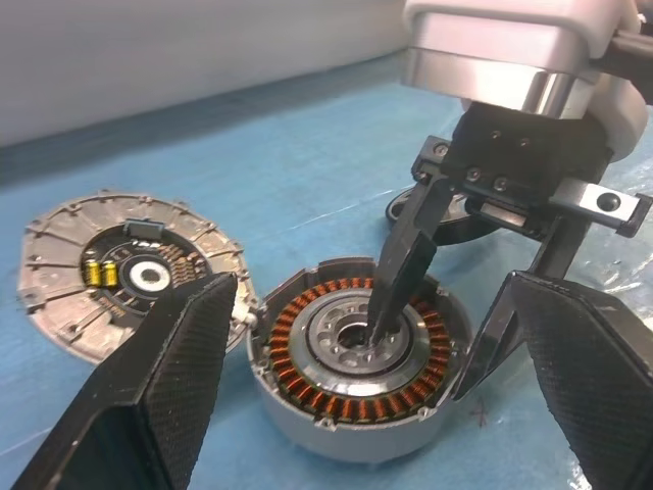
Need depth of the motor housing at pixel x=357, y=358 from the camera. About 16.6cm
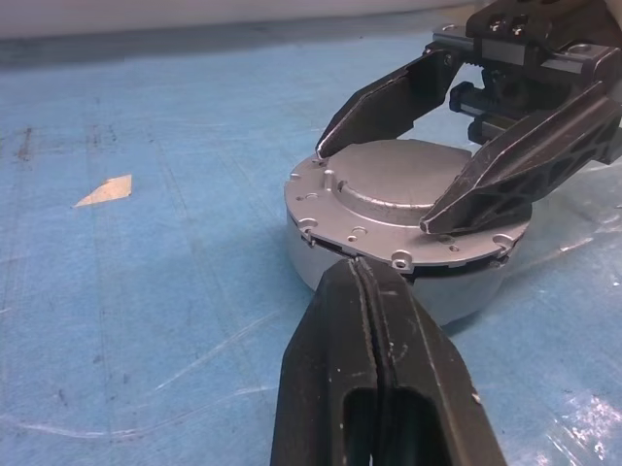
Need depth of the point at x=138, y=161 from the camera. About 24.8cm
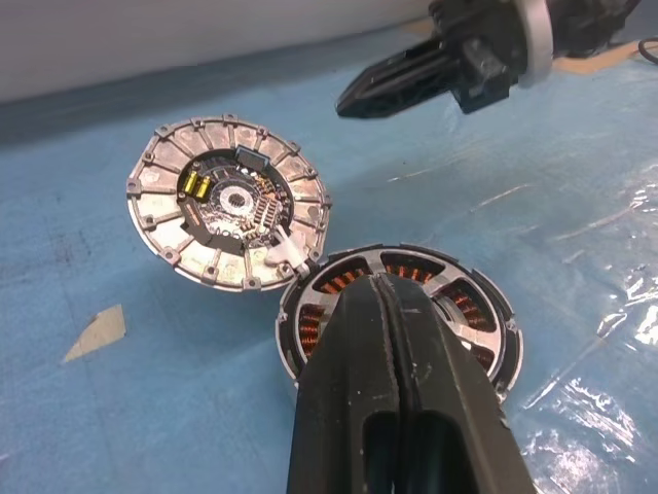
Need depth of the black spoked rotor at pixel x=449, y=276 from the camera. About 17.8cm
